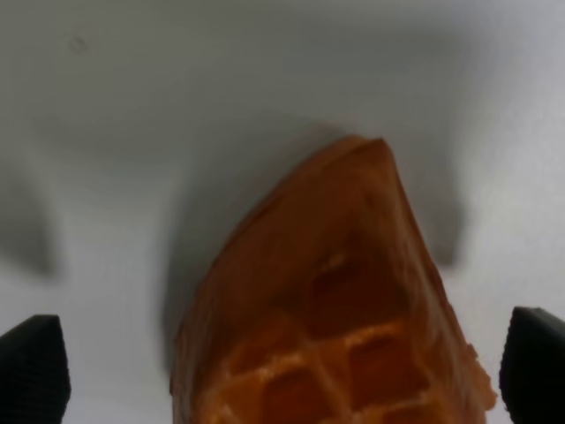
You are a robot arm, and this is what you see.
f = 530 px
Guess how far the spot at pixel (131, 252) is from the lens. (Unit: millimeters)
About 137 millimeters from the camera.
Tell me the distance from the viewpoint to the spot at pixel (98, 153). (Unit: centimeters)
13 centimeters or so.
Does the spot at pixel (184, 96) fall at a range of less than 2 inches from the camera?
No
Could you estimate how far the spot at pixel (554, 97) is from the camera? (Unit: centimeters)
It's about 12 centimeters away.
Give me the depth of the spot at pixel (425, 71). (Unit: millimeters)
117 millimeters from the camera.
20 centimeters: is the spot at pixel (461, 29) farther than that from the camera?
No
